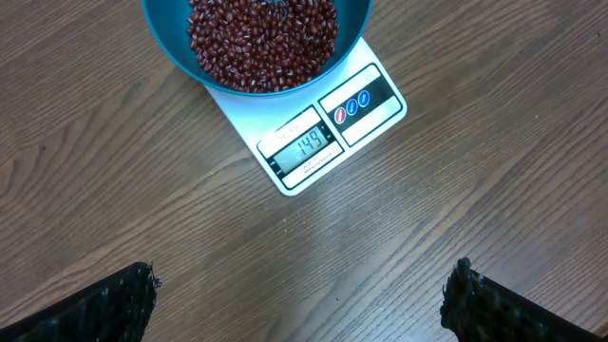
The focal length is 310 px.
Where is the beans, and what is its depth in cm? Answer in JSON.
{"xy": [261, 43], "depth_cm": 26.4}
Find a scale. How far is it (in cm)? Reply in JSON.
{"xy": [318, 128], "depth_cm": 30.2}
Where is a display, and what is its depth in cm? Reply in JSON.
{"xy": [306, 145], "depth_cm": 30.3}
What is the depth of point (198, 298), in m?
0.31
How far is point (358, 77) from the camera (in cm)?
30.1
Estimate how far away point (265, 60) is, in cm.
26.3
